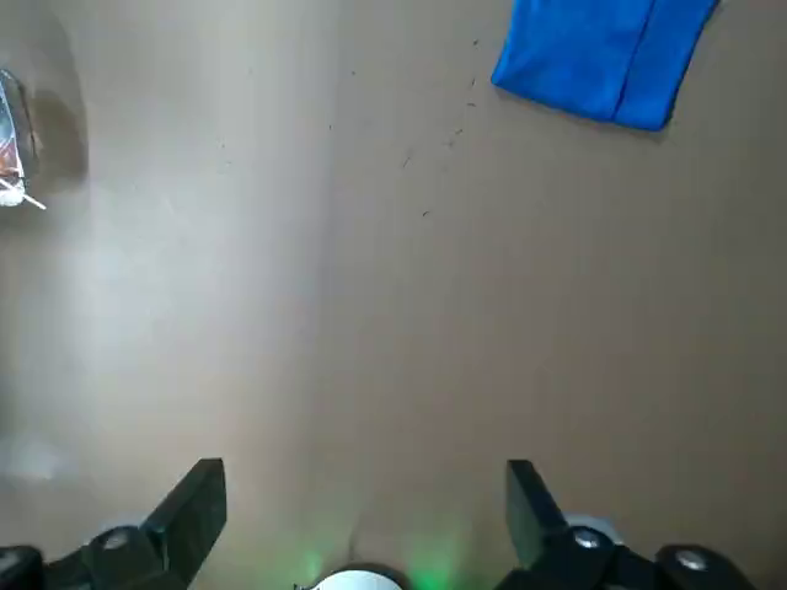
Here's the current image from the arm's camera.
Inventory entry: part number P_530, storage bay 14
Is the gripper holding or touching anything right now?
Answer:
No, it appears empty.
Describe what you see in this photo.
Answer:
A wrist or gripper camera looks at a plain brownish-grey surface with a few small dark specks on it. A folded blue cloth is at the top right, and a shiny, clear-looking object is cut off at the left edge. Two black gripper fingers reach in from the bottom, with a white rounded part and a green glow between them.
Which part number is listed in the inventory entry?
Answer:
The part number listed is P_530.
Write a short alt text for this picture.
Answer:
Open black gripper fingers over a mostly bare brownish surface with a folded blue cloth in the top corner.
Tell me which way, left or right, the TCP should go for the dishcloth at pixel (605, 55).
Answer:
Right
Would the gripper still be short of the dishcloth at pixel (605, 55) after advancing 23 centimeters in the direction it points?
Answer:
Yes
